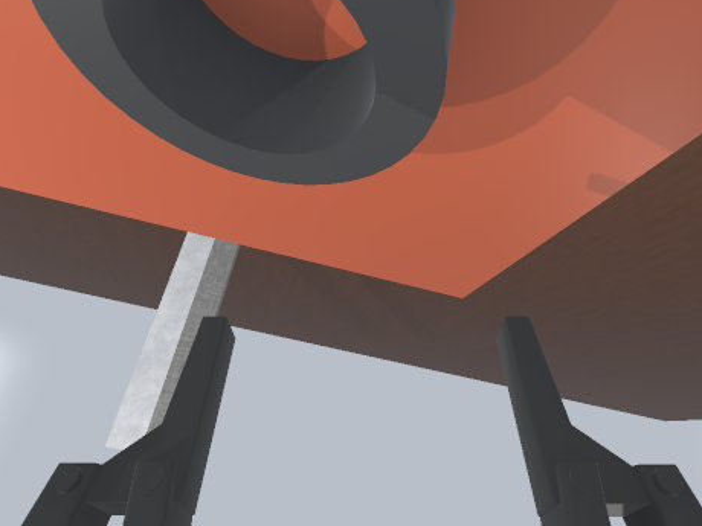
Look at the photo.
Depth-wise, along the approach, the roll of tape at (255, 87) lies in front of the fingers by 10.3 cm.
The z-distance from the camera to pixel (261, 34) is 17.2 cm.
To line the gripper up with the roll of tape at (255, 87), it needs to move 4.3 cm to the left.
In this image, the depth of pixel (286, 153) is roughly 15.9 cm.
For the fingers to line up with pixel (261, 34), the hand should shift 4.1 cm to the left.
